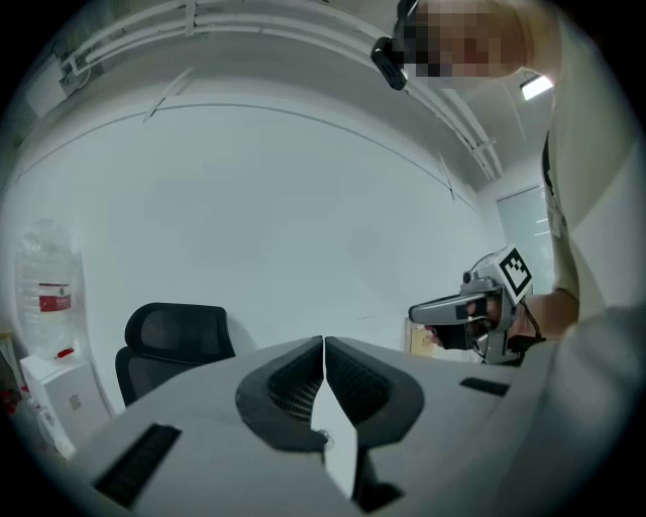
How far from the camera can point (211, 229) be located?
475mm

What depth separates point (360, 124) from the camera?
855mm

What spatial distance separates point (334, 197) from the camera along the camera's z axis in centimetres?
67.6

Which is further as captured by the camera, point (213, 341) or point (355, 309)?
point (355, 309)

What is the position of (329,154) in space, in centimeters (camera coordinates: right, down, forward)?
(3.6, -54.0, 70.6)

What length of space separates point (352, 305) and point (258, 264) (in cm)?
41.4

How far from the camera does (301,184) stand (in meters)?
0.625

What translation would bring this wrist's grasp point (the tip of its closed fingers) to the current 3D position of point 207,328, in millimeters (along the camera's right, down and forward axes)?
(-341, 150, 246)

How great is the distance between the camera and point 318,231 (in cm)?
62.2

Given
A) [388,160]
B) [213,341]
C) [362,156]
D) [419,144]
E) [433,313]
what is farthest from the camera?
[419,144]

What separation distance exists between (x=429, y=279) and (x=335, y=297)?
67.1 centimetres

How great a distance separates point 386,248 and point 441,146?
1979 millimetres

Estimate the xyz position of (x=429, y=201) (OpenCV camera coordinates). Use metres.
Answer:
(0.820, -0.439, 0.992)

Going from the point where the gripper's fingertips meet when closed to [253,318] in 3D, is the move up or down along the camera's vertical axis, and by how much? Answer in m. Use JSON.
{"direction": "down", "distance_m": 0.158}

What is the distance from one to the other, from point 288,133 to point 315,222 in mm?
508

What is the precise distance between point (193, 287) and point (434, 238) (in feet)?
4.449

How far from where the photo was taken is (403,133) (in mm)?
1070

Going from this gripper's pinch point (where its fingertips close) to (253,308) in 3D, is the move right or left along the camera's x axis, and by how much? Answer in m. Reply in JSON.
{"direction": "left", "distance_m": 0.249}

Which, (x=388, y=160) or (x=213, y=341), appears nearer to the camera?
(x=213, y=341)

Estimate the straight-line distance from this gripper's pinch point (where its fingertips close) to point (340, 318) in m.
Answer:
0.532

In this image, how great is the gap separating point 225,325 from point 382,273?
0.667m

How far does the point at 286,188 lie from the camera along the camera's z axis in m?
0.598

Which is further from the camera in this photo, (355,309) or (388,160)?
(388,160)

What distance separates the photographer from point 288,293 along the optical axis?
545 millimetres

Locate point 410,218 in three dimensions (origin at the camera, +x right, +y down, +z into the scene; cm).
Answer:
(54.5, -24.9, 85.8)

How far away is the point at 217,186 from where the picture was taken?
0.498 m

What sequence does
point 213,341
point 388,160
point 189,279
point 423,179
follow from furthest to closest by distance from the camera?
point 423,179
point 388,160
point 189,279
point 213,341
